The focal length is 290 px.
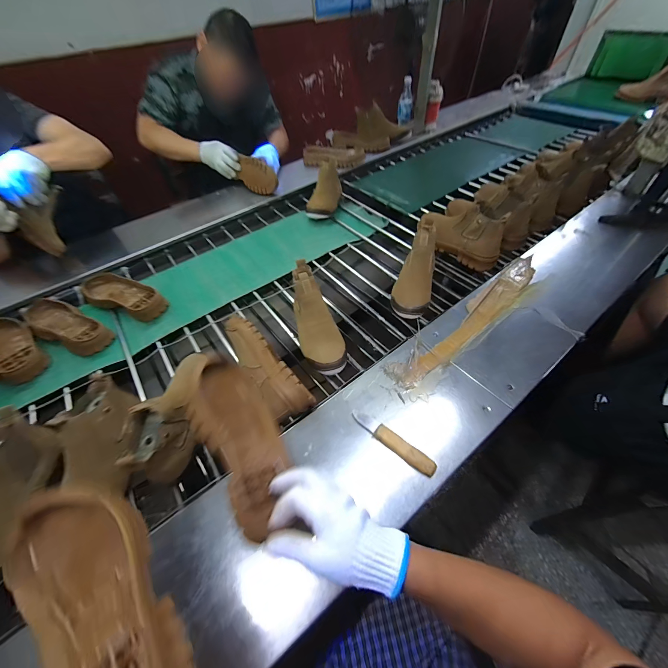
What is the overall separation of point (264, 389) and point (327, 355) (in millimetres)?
151

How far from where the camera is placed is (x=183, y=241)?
1.013 m

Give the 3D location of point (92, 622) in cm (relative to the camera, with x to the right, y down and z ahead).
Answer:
(-24.6, 29.3, 29.4)

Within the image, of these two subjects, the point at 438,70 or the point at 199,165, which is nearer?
the point at 199,165

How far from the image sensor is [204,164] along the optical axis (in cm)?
113.7

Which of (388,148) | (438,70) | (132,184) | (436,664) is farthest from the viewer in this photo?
(132,184)

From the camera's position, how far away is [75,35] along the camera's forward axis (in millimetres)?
1493

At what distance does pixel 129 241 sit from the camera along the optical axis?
1.314 meters

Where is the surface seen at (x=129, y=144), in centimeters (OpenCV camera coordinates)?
(-122.0, -113.0, 172.2)

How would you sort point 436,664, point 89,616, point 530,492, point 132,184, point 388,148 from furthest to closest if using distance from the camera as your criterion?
point 132,184 > point 388,148 > point 530,492 > point 436,664 > point 89,616

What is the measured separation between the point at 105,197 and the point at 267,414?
153.6cm

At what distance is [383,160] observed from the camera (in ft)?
4.372

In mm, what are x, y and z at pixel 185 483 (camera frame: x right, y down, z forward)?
(-409, 415, 799)

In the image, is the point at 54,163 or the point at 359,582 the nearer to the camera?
the point at 359,582

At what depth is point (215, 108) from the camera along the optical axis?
46.76 inches

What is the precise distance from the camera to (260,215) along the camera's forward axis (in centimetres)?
109.8

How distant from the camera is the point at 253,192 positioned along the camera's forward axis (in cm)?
116.5

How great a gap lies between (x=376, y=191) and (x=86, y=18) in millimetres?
1831

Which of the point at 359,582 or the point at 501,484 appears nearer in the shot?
the point at 359,582

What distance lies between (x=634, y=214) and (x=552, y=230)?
8.19 inches

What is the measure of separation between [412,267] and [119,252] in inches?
51.44

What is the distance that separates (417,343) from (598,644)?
0.461 meters

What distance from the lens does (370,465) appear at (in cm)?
49.4
